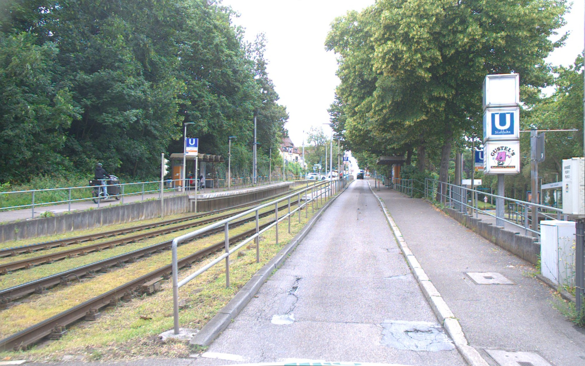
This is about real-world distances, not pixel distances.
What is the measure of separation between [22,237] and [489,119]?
13988 millimetres

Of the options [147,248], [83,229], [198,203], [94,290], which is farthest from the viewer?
[198,203]

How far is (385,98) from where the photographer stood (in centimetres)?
1941

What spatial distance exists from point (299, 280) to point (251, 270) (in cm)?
84

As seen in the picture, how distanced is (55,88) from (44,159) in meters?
3.89

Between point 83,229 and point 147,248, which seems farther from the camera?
point 83,229

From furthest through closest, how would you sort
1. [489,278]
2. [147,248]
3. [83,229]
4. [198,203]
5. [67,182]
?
[198,203]
[67,182]
[83,229]
[147,248]
[489,278]

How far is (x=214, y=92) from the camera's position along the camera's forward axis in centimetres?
4495

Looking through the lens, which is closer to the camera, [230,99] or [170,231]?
[170,231]

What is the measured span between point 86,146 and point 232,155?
69.9 ft

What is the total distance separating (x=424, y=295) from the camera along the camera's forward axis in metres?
6.80

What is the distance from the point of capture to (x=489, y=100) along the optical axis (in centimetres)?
1241

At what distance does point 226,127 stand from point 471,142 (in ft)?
78.2

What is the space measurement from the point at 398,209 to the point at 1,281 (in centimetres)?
1426

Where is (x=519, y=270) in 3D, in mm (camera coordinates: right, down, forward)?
(3488, 1348, 7714)

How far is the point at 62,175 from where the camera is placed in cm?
2614

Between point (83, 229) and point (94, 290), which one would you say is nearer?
point (94, 290)

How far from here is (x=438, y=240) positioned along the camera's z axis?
37.1 feet

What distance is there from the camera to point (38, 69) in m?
21.6

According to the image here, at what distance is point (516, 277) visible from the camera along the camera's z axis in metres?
7.22

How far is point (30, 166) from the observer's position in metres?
24.0

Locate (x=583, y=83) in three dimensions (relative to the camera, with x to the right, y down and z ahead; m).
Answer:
(27.44, -8.83, 47.08)

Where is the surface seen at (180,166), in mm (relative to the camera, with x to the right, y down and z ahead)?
(-8691, -956, 36734)
